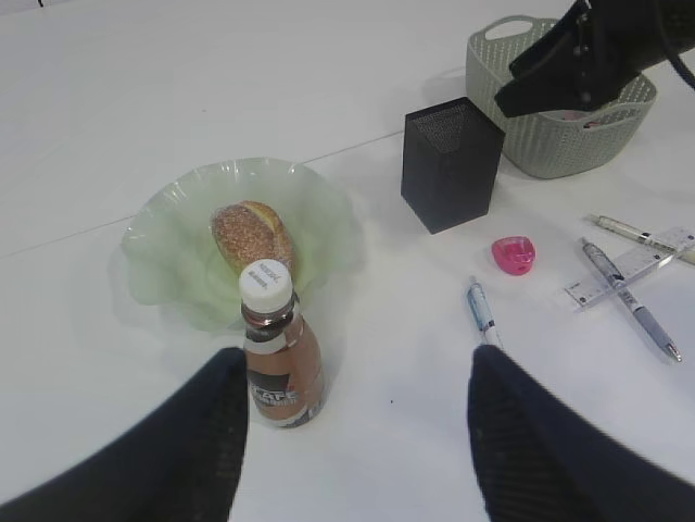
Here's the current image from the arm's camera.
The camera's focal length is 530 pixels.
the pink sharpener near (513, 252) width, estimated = 1.5 inches.
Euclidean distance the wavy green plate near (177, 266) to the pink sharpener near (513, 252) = 13.1 inches.
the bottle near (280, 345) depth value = 14.0 inches.
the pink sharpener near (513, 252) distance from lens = 20.8 inches.
